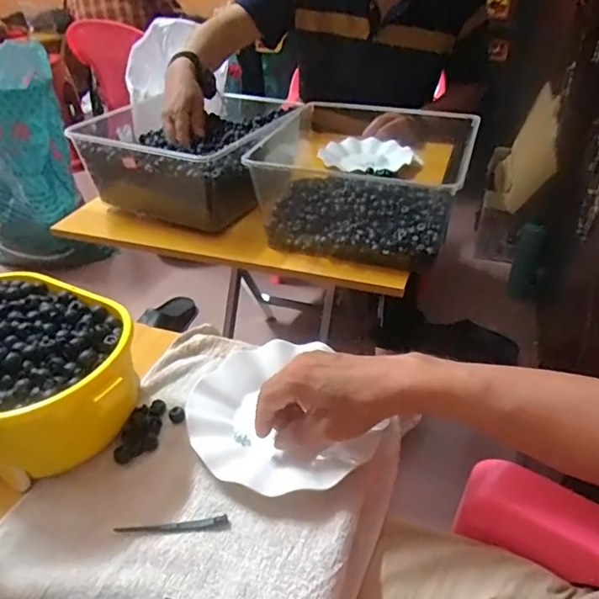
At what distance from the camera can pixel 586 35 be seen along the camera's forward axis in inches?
47.47

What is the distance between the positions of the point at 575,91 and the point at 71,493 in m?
1.382

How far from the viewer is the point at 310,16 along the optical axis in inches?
44.18

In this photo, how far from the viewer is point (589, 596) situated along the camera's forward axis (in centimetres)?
41.0

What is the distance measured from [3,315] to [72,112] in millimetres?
2439

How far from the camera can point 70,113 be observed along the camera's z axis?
2577 millimetres

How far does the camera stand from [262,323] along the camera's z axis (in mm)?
1464

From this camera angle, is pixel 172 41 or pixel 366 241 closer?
pixel 366 241

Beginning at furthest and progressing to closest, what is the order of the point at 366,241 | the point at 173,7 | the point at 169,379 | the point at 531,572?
1. the point at 173,7
2. the point at 366,241
3. the point at 169,379
4. the point at 531,572

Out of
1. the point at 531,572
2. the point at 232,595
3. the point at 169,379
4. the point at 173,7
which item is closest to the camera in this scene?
the point at 232,595

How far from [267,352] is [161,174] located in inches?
15.11

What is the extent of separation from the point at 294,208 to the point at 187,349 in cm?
33.2

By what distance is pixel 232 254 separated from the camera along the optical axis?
797 mm

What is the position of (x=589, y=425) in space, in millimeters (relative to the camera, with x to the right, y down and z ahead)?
(228, 99, 409)

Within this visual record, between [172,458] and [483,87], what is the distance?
1520 mm

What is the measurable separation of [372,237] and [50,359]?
466 millimetres

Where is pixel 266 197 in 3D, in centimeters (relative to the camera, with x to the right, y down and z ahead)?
(-5.4, -16.6, 84.6)

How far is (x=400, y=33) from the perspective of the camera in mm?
1216

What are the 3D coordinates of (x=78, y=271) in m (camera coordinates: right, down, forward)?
(-0.752, -0.096, 1.771)

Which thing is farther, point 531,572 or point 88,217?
point 88,217

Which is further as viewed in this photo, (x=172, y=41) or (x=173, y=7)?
(x=173, y=7)

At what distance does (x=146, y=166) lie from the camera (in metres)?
0.802

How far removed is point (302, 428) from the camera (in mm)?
449
